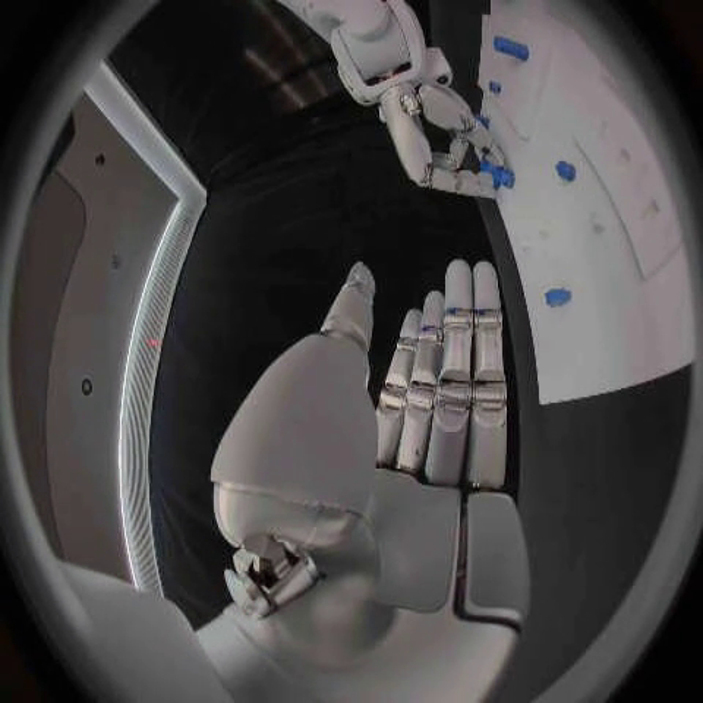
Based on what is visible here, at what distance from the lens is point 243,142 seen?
112.0 cm

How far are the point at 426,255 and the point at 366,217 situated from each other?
11.50 inches

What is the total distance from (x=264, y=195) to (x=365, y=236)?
0.768 m

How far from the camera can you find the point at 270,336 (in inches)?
29.06

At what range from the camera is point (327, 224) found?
0.817 m

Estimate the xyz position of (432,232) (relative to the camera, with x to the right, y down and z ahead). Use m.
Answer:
(0.300, -0.365, 0.687)

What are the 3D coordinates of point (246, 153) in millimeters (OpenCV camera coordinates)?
(-863, -1259, 1158)

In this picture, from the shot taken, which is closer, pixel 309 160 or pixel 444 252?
pixel 444 252

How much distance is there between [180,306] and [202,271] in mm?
217

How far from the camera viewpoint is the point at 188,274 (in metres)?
1.000

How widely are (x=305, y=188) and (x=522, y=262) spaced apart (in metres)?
1.072

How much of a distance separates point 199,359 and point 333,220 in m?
0.796

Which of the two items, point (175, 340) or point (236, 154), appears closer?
point (175, 340)

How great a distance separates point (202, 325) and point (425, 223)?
3.560 feet

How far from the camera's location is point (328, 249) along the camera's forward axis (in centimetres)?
78.1

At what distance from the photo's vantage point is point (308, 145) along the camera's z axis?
105.5 centimetres

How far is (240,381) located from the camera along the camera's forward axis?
0.699 meters

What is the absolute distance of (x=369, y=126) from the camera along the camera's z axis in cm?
97.3

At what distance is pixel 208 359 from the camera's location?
753 millimetres

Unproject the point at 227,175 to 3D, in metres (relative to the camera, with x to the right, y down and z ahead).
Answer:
(-1.071, -1.181, 1.232)
